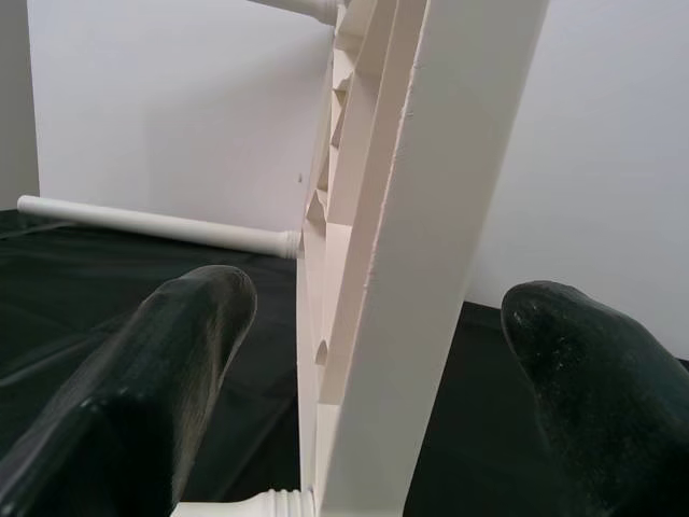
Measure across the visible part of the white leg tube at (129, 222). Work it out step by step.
Real size ~ 43.0 cm
Endpoints: (18, 208), (297, 245)
Apparent size = sqrt((297 - 18)**2 + (245 - 208)**2) = 281 px
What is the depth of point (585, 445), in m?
0.070
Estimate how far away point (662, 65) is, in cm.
48.2
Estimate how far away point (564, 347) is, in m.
0.078
